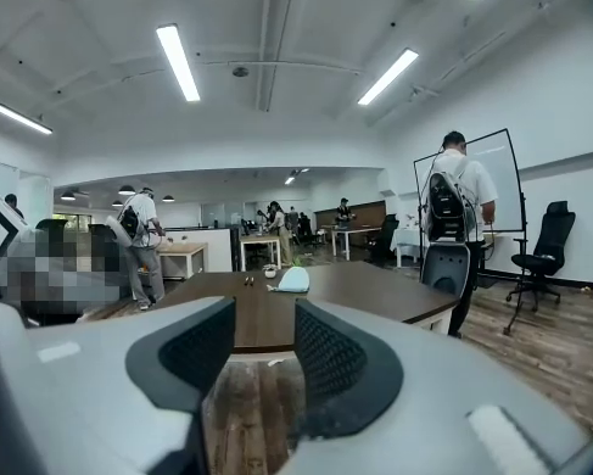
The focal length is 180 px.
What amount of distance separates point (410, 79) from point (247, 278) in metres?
3.636

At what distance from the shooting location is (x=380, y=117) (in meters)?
3.197

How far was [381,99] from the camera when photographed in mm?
2766

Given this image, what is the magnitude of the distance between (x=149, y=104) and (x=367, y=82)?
4068mm

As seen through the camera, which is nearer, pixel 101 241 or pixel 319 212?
pixel 101 241

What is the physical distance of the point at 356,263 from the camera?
1.308 meters

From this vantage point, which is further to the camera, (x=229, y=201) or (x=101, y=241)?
(x=229, y=201)

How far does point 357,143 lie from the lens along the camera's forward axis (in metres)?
3.632

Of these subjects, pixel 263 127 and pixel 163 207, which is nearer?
pixel 263 127

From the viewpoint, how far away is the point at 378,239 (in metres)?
3.815

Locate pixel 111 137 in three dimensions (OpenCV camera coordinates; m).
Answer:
(-3.846, -1.996, 2.287)

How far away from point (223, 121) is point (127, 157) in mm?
2147

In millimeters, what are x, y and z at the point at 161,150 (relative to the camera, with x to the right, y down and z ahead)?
(-2582, -1627, 2672)

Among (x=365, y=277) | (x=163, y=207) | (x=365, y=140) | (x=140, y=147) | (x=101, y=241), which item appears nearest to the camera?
(x=365, y=277)

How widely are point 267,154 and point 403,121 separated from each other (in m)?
2.868

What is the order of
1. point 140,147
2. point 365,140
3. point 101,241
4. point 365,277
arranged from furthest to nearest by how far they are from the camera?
point 365,140
point 140,147
point 101,241
point 365,277

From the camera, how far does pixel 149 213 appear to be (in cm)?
179.7

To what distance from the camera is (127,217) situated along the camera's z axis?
61.72 inches

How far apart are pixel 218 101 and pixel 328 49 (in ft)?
7.207

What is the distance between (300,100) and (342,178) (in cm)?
294.0

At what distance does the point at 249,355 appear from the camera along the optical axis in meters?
0.464

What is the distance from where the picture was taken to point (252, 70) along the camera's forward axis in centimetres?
209.2

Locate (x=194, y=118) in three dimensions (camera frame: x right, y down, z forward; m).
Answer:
(-1.964, -2.302, 2.751)
